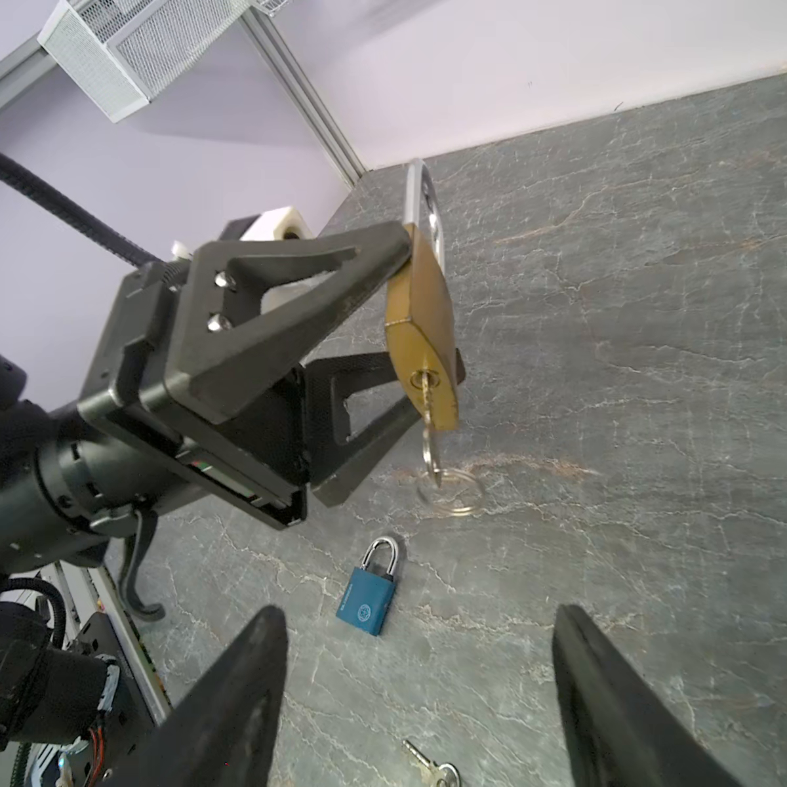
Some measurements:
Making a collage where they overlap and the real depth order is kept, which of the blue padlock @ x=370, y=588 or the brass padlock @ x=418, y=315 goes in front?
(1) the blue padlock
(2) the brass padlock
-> 2
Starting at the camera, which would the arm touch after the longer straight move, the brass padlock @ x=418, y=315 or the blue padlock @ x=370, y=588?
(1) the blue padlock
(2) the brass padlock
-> 1
